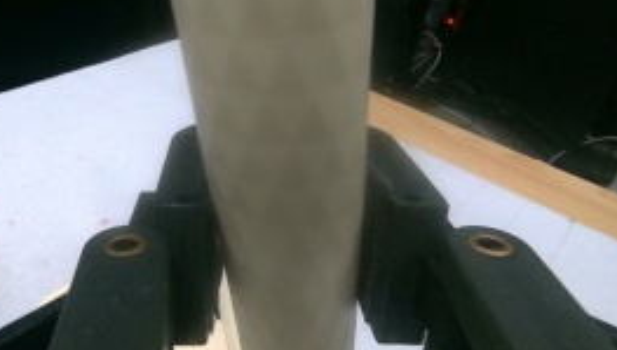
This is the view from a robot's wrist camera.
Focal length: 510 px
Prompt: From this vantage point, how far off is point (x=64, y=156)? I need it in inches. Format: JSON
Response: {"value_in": 13.2}

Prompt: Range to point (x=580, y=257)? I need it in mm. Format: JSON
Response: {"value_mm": 339}

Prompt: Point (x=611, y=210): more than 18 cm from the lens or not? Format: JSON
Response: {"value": true}

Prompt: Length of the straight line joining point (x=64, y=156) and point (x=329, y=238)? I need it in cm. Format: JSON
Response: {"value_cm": 31.1}

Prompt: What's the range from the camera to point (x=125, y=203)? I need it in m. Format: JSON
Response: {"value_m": 0.307}

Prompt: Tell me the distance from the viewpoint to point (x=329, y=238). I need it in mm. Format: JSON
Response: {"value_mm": 78}

